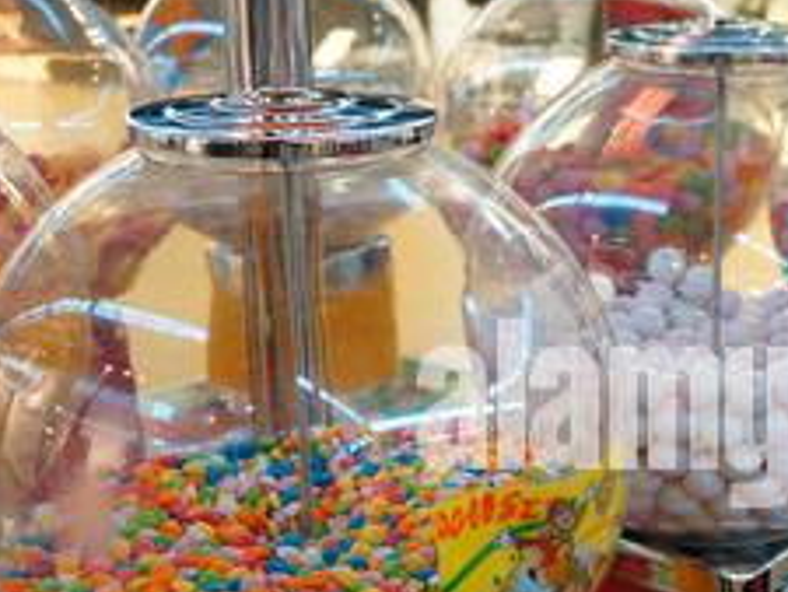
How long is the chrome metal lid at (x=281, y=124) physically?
0.14 metres
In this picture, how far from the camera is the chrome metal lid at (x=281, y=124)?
1.26 metres
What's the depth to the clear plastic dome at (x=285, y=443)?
1.29 metres
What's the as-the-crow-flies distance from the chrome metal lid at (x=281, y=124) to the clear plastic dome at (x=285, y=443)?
0.15 metres
